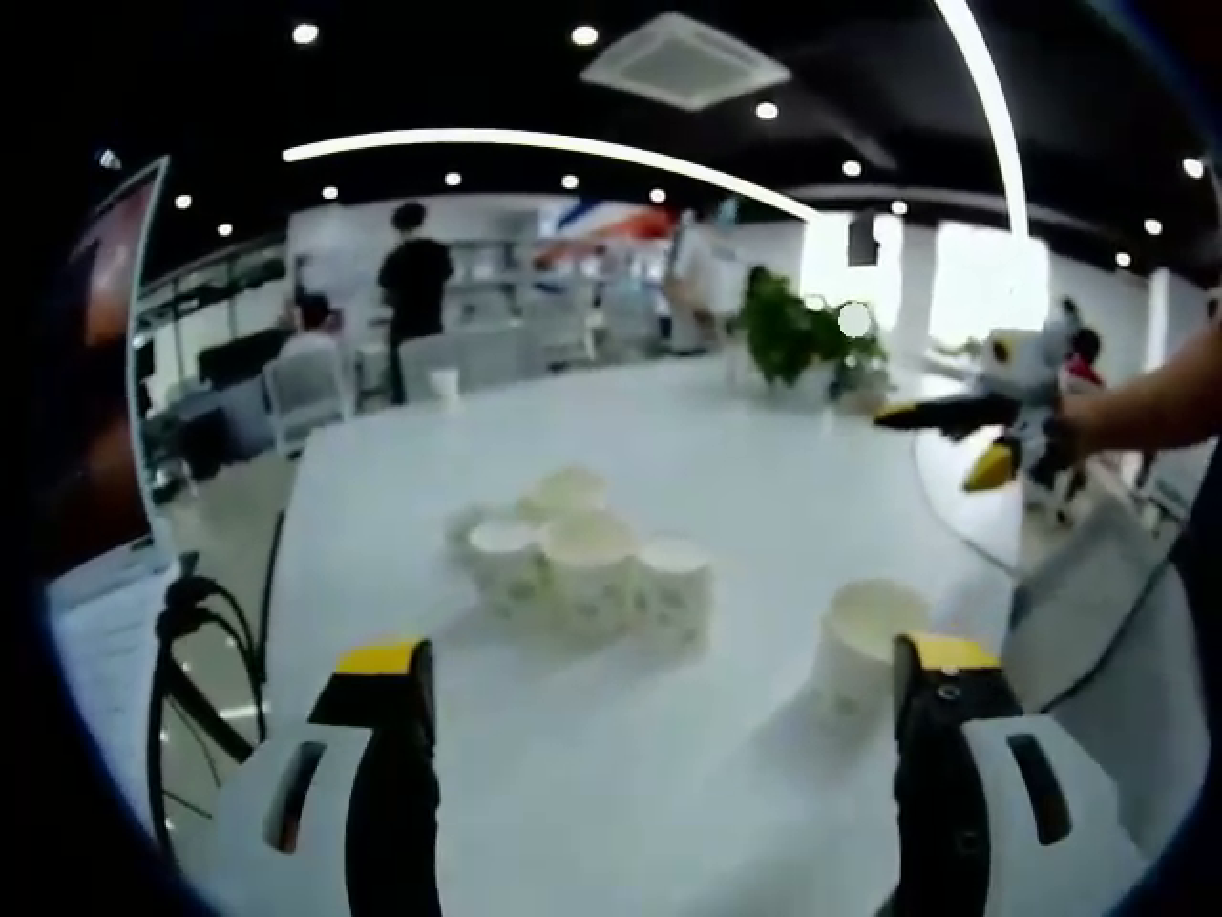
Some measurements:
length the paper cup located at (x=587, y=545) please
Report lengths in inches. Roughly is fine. 4 inches, roughly.
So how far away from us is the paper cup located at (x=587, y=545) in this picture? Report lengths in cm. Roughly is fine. It's 28 centimetres away.
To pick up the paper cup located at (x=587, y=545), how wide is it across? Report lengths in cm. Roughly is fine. Roughly 6 centimetres.
